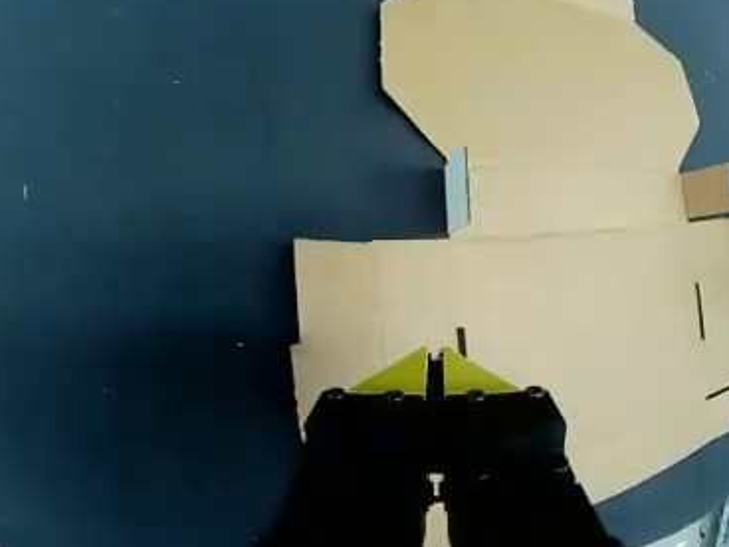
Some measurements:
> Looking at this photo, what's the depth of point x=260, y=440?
approx. 18.9 centimeters
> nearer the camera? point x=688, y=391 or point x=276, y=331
point x=276, y=331
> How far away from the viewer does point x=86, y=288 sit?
approx. 18.2 centimeters
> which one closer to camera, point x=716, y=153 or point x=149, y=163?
point x=149, y=163
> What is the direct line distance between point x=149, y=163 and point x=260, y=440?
approx. 14.6 centimeters
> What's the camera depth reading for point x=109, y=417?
approx. 17.9 centimeters
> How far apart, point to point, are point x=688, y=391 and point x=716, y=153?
approx. 20.2 centimeters
